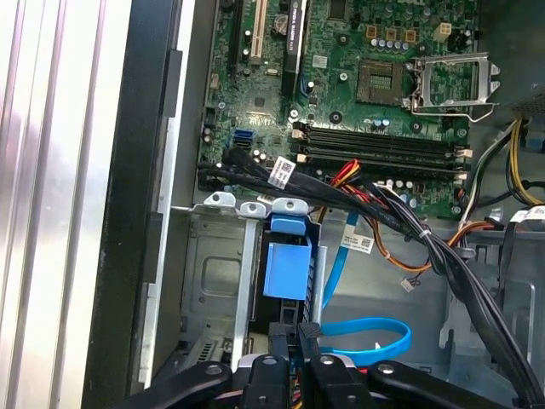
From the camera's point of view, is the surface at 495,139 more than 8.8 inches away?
yes
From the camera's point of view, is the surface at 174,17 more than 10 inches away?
no
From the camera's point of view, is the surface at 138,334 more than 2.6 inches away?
yes
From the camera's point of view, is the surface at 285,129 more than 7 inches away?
yes
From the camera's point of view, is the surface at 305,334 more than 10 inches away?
no
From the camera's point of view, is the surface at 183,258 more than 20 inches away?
no
